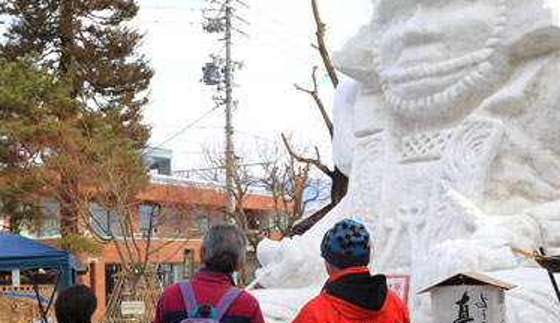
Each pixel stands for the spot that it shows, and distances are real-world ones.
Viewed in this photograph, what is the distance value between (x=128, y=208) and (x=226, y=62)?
749 cm

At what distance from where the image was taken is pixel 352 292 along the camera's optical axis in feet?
11.9

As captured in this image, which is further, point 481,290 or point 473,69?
point 473,69

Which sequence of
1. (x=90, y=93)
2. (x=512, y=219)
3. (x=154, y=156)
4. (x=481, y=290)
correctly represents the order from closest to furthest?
(x=481, y=290), (x=512, y=219), (x=90, y=93), (x=154, y=156)

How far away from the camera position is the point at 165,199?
29290 millimetres

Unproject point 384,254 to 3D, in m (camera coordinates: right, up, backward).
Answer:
(0.93, -0.84, -8.14)

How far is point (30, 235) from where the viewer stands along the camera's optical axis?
2760 centimetres

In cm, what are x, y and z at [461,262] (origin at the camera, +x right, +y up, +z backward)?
(135, -75, -677)

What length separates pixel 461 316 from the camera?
5.64 meters

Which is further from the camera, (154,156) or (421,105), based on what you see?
(154,156)

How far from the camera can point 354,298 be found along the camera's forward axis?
3629 millimetres

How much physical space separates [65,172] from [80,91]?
26.9 ft

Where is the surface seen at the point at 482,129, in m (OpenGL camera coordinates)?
(1.73, 0.27, -7.82)

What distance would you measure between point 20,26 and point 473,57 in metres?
25.2

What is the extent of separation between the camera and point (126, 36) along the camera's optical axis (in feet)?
102

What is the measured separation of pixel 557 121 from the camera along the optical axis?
7.73 meters

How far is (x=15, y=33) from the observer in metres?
30.5

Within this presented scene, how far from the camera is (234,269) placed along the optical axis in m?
3.86

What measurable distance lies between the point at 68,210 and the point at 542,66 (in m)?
18.2

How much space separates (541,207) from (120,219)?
51.0 feet

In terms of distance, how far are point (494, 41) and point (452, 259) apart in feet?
6.94

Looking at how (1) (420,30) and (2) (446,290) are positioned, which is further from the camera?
(1) (420,30)

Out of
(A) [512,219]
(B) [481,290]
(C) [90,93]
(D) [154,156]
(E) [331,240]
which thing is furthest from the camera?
(D) [154,156]
